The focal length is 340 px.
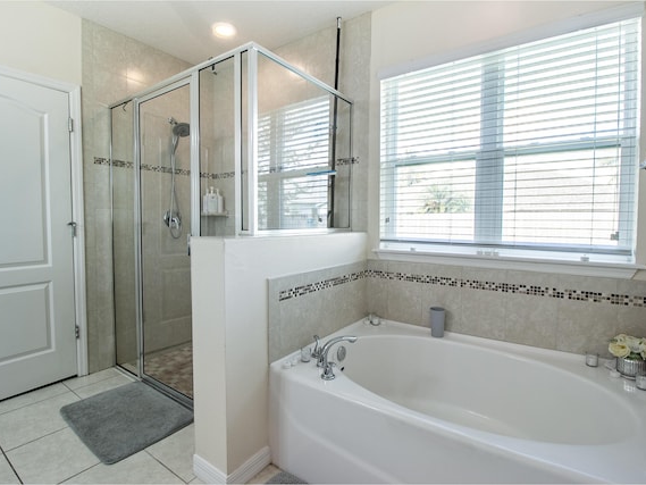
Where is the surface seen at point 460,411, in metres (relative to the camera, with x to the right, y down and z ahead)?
(0.77, 0.95, 1.92)

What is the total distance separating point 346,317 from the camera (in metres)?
2.22

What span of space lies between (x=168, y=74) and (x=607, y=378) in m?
3.67

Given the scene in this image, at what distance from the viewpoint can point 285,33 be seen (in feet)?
8.66

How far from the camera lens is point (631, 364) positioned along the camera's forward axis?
1568mm

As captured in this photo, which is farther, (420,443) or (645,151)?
(645,151)

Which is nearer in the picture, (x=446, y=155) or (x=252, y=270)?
(x=252, y=270)

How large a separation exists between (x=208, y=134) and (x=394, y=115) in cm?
123

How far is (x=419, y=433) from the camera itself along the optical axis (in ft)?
4.04

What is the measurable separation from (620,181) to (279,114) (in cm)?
178

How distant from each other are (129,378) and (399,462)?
82.8 inches

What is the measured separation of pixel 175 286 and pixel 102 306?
2.30 feet

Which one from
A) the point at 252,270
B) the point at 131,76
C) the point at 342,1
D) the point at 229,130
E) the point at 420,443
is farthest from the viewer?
the point at 131,76

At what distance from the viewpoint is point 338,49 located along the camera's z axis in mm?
2500

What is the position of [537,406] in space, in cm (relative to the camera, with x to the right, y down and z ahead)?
(107, 82, 172)

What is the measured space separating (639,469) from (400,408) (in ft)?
2.32

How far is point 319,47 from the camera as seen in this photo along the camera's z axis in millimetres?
2607

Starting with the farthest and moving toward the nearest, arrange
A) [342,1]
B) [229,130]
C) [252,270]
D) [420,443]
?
[342,1]
[229,130]
[252,270]
[420,443]

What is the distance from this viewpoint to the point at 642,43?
5.27 ft

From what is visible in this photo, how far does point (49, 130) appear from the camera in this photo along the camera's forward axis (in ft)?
7.49

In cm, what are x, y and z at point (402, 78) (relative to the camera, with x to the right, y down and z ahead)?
(53, -109, 228)

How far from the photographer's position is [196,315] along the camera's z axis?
153cm

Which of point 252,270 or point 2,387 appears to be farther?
point 2,387
